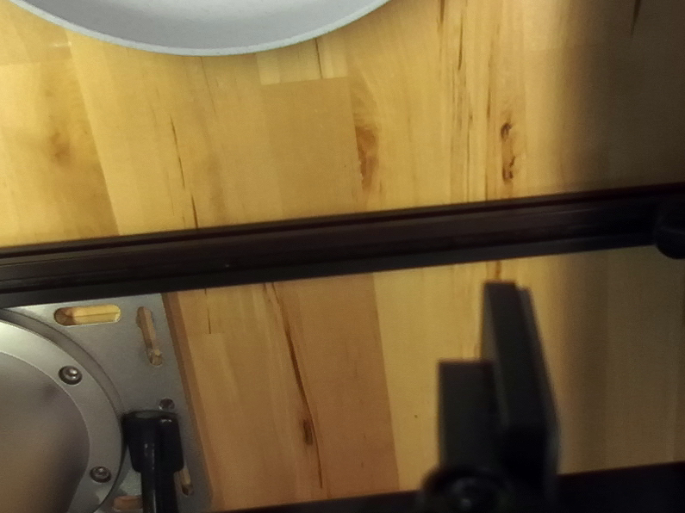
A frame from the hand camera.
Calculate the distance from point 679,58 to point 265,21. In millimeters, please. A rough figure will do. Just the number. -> 165
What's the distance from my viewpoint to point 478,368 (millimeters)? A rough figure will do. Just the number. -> 130
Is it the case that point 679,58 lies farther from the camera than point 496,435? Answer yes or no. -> yes
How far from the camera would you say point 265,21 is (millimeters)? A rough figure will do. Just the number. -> 353
